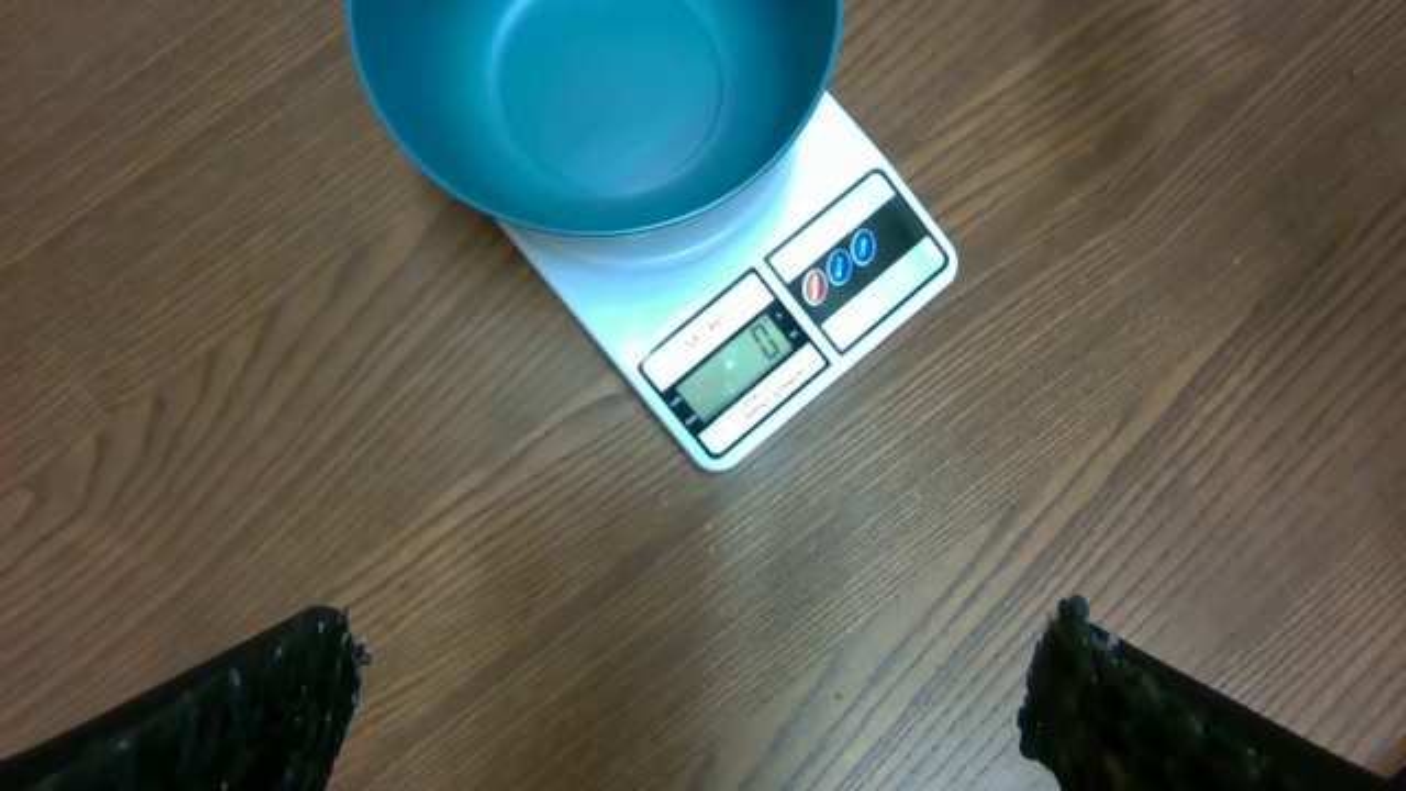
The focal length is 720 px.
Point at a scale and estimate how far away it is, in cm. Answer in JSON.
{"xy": [734, 306], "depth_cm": 31.4}
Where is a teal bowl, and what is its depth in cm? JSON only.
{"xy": [594, 113], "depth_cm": 29.9}
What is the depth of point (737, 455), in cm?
31.6
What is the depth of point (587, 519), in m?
0.326
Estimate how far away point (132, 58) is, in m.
0.336
